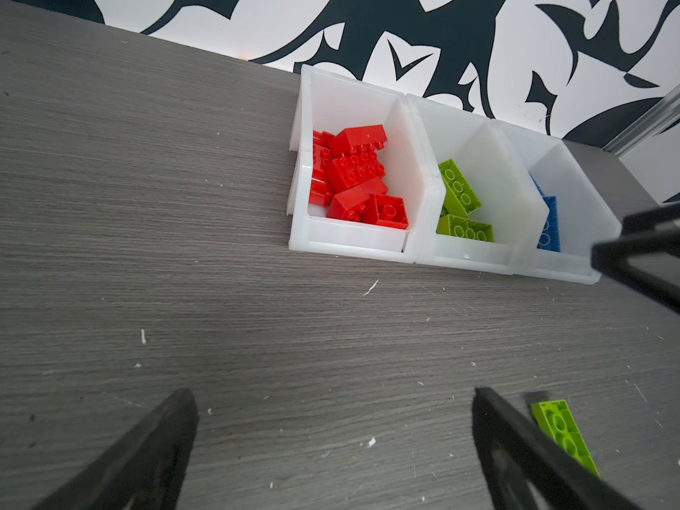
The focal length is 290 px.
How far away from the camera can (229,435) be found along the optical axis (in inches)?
7.41

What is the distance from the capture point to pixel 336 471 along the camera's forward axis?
0.649 feet

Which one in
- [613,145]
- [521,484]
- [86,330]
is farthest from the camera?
[613,145]

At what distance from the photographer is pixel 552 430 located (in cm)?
25.2

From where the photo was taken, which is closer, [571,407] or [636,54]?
[571,407]

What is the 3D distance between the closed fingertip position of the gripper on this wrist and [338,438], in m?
0.13

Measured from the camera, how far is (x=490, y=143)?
1.122 feet

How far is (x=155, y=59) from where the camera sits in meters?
0.34

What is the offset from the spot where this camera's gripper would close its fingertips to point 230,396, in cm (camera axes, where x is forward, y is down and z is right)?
(10.3, 4.4, -7.2)

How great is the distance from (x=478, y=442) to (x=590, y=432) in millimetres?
278

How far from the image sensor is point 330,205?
0.28 meters

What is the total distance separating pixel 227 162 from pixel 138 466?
277mm

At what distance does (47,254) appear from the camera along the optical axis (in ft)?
0.67

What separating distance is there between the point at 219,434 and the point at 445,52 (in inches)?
22.80

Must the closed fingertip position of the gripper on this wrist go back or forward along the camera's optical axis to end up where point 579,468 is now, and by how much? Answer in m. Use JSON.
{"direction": "back", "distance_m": 0.031}

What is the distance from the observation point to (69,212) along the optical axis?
0.22 m

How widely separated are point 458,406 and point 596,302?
0.26 metres

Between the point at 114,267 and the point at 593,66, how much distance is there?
0.80 meters

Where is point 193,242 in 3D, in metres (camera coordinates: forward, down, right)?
(0.243, -0.011, -0.127)

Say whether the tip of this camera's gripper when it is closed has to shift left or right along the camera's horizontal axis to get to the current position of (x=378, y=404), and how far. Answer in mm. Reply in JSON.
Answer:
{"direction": "right", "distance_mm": 33}

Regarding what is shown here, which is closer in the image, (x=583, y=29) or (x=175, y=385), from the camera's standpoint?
(x=175, y=385)

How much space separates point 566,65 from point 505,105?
0.357ft

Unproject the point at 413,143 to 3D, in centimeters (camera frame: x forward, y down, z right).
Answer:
(27.9, -10.2, 7.2)

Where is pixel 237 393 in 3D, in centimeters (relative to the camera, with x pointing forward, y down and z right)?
(20.1, 9.0, -7.2)

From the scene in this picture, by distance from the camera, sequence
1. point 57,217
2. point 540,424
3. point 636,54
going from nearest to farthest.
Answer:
point 57,217, point 540,424, point 636,54

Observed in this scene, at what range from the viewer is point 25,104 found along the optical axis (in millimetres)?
256

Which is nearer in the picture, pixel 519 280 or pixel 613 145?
pixel 519 280
